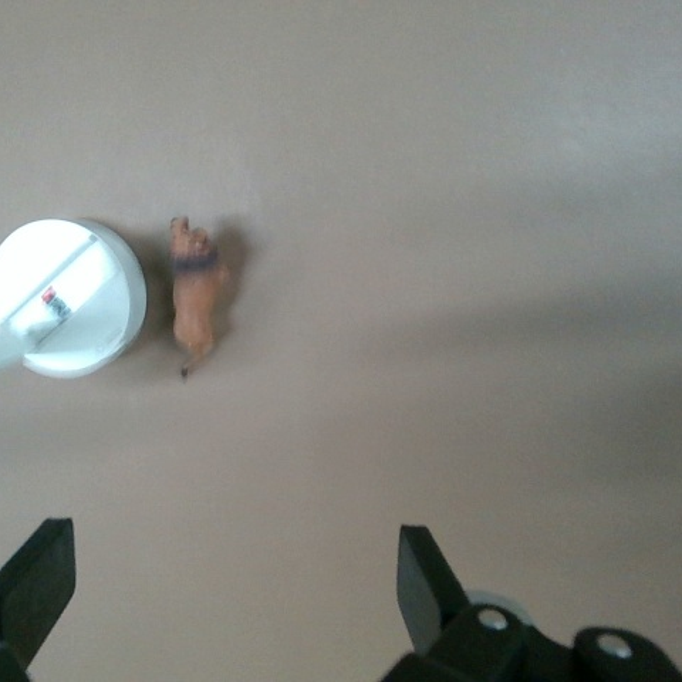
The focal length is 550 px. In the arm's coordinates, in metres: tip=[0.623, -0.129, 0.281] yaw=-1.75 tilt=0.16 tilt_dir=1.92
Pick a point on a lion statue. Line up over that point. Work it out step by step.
Lion statue: pixel (198, 294)
Where the gripper would land: (306, 366)
Gap right in the picture ~ -0.070 m
Gap up in the picture ~ 0.061 m
Picture right, in the arm's axes = (cos(yaw), sin(yaw)) = (cos(-1.75), sin(-1.75)) = (-0.178, -0.984)
Picture up, in the arm's axes = (-sin(yaw), cos(yaw)) = (0.984, -0.178)
Move = gap right * picture right + gap up * picture up = -0.070 * (-0.178, -0.984) + 0.061 * (0.984, -0.178) = (0.072, 0.058) m
Target = tip + move = (0.623, -0.129) + (0.072, 0.058) = (0.695, -0.071) m
Length of the move = sqrt(0.072**2 + 0.058**2) = 0.092 m
Already lined up (within 0.02 m)? 0.092 >= 0.02, so no
